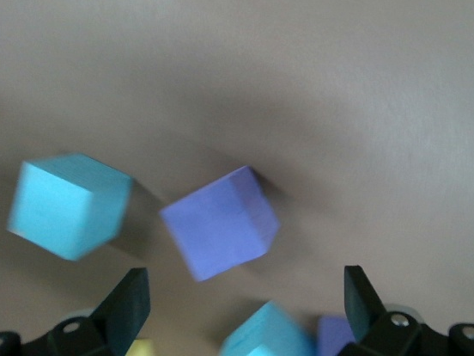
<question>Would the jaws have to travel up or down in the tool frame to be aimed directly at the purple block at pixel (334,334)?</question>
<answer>down</answer>
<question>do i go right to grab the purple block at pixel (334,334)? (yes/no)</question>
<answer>Yes</answer>
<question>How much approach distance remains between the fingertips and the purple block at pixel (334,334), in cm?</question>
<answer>9.1</answer>
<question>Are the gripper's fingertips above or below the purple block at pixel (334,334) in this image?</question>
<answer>Above</answer>
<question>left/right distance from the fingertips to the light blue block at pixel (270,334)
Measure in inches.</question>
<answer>right: 0.5</answer>
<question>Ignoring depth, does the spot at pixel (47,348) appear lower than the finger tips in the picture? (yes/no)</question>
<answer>Yes</answer>
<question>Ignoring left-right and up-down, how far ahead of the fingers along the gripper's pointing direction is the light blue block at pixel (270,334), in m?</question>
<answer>0.088</answer>
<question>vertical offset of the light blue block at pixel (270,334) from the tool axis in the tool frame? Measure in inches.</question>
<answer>down: 3.8</answer>
